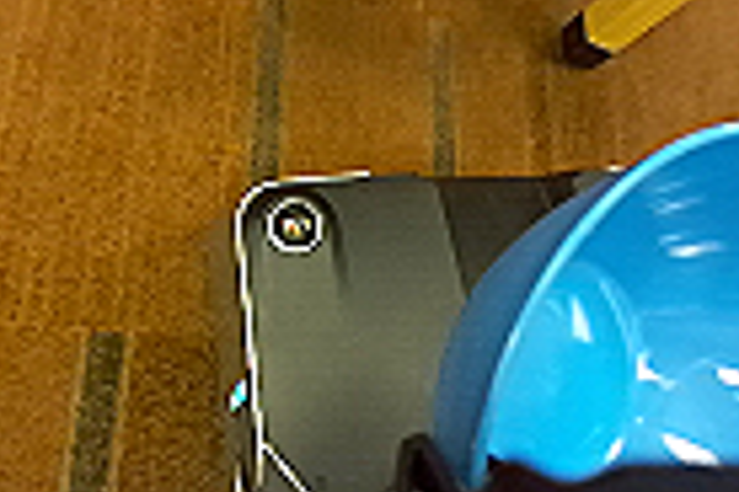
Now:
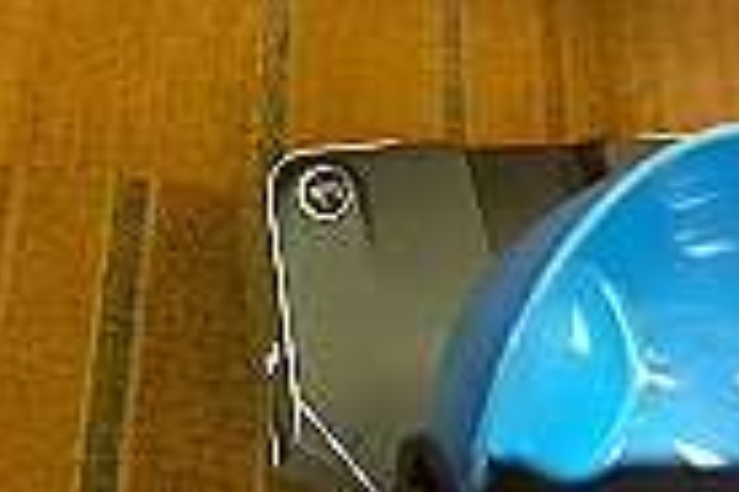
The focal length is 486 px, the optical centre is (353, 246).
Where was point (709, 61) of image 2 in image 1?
[691, 114]
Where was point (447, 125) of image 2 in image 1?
[434, 170]
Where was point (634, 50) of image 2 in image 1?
[618, 102]
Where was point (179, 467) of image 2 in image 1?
out of view
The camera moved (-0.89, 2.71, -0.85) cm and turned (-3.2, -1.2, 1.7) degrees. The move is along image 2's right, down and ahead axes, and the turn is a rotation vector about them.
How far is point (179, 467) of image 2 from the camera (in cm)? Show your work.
Match in image 1: out of view, so can't triangulate
Estimated depth ≈ 68.3 cm
